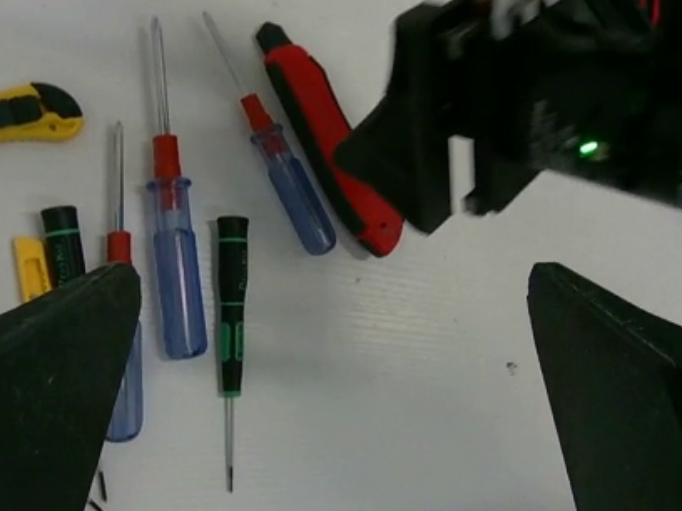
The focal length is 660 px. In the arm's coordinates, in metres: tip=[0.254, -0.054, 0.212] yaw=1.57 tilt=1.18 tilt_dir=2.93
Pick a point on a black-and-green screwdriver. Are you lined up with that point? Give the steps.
Black-and-green screwdriver: pixel (231, 227)
Spot straight below the gripper: (155, 327)
Gap right in the image ≈ 0.034 m
Gap up in the image ≈ 0.053 m
Image right, in the arm's axes = (cos(yaw), sin(yaw)) = (cos(1.57), sin(1.57)) = (0.001, 1.000)
Image up, in the arm's axes = (-sin(yaw), cos(yaw)) = (-1.000, 0.001)
Move = gap right × image right + gap up × image up = 0.034 × (0.001, 1.000) + 0.053 × (-1.000, 0.001) = (-0.053, 0.034) m
Target = tip + move = (0.254, -0.054) + (-0.053, 0.034) = (0.201, -0.020) m
Distance to move = √((-0.053)² + 0.034²) = 0.063 m
Lined up (within 0.02 m)? 0.063 ≥ 0.02, so no
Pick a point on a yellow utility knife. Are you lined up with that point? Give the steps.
Yellow utility knife: pixel (30, 111)
Spot straight below the gripper: (155, 327)
Gap right in the image ≈ -0.070 m
Gap up in the image ≈ 0.102 m
Image right, in the arm's axes = (cos(yaw), sin(yaw)) = (cos(1.57), sin(1.57)) = (0.001, 1.000)
Image up, in the arm's axes = (-sin(yaw), cos(yaw)) = (-1.000, 0.001)
Move = gap right × image right + gap up × image up = -0.070 × (0.001, 1.000) + 0.102 × (-1.000, 0.001) = (-0.102, -0.070) m
Target = tip + move = (0.254, -0.054) + (-0.102, -0.070) = (0.152, -0.124) m
Distance to move = √((-0.102)² + (-0.070)²) = 0.124 m
Lined up (within 0.02 m)? 0.124 ≥ 0.02, so no
